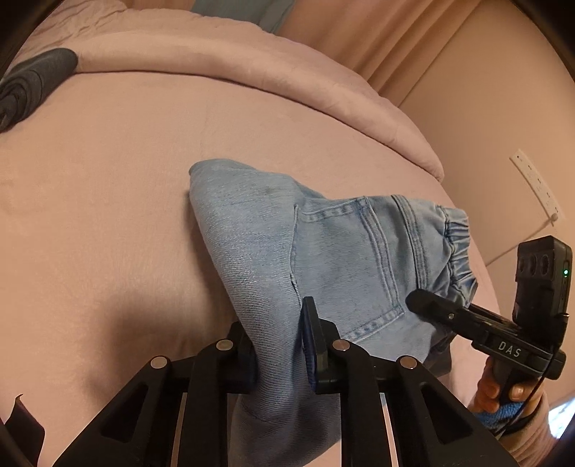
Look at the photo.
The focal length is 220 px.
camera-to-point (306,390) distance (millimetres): 88
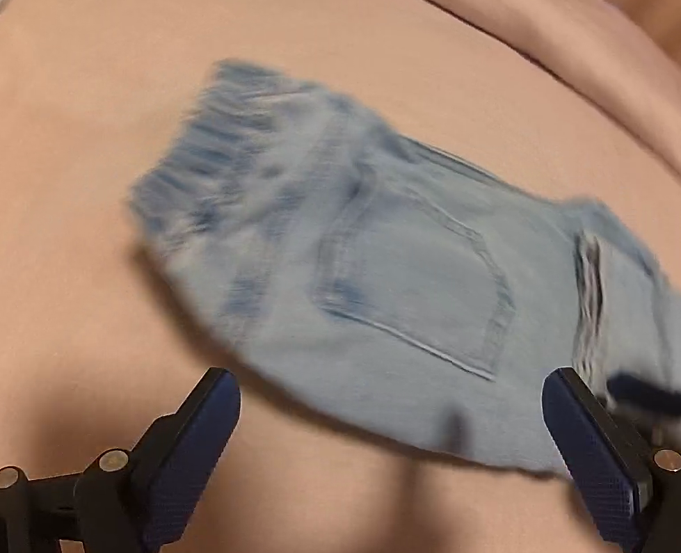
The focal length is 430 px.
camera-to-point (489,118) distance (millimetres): 322
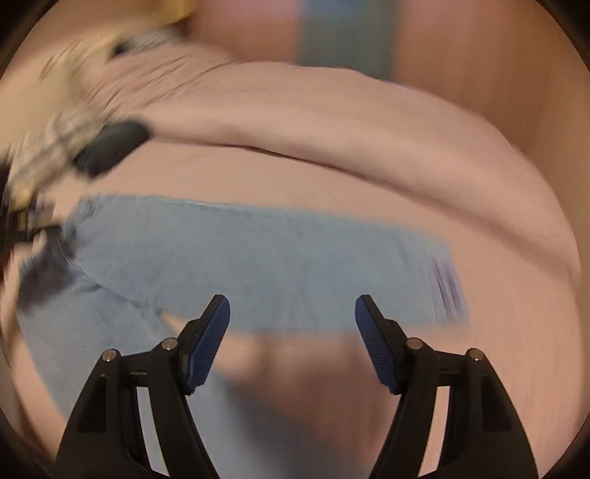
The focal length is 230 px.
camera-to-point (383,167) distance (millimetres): 265
